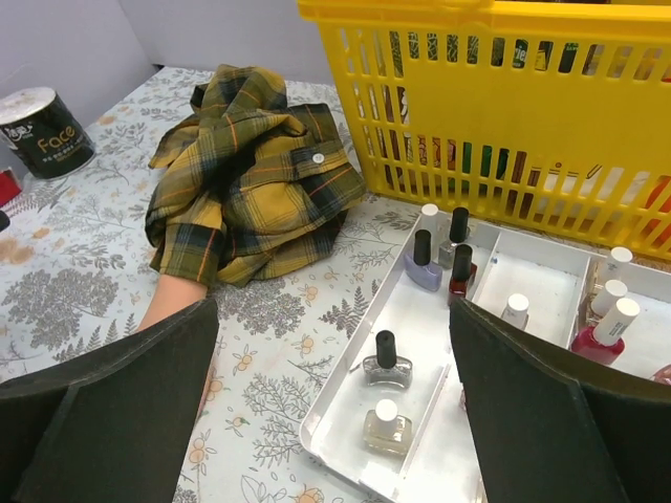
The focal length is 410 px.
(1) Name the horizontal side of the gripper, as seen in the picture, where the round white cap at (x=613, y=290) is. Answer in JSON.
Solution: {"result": "right"}
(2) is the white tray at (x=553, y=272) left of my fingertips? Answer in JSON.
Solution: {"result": false}
